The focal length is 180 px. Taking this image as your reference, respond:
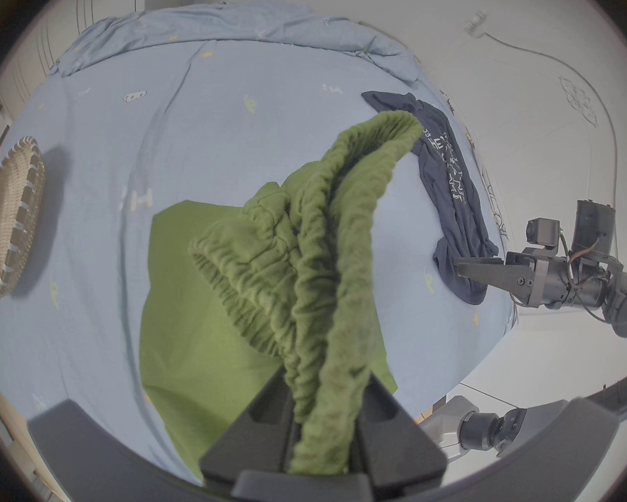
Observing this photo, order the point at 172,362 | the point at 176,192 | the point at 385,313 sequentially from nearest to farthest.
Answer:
the point at 172,362
the point at 176,192
the point at 385,313

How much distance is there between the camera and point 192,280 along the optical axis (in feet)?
0.547

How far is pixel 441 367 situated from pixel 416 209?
0.328 metres

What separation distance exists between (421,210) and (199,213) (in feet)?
1.264

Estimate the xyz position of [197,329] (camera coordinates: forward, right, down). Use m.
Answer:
(0.159, -0.119, 0.079)

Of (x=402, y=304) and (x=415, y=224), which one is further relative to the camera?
(x=415, y=224)

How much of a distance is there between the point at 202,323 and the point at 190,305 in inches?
0.87

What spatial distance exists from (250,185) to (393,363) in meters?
0.340

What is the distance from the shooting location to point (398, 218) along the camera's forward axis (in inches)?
12.14

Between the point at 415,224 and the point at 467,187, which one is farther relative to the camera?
the point at 467,187

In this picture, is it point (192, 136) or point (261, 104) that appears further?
point (261, 104)

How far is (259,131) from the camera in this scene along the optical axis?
25.6 centimetres

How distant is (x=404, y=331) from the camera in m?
0.263

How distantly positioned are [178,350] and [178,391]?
43 mm

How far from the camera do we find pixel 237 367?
0.151 meters

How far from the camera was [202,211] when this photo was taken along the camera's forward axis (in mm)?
191

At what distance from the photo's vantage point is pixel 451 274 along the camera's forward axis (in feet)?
1.039

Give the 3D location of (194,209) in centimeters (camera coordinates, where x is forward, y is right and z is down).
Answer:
(19.0, -13.9, -4.9)

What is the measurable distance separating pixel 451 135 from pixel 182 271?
784mm

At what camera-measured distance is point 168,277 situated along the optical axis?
0.161 meters

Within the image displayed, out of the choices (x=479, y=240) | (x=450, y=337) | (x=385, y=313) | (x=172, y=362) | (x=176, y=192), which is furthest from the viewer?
(x=479, y=240)

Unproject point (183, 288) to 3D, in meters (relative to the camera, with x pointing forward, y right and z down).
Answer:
(0.164, -0.135, 0.037)

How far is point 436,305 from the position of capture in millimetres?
300
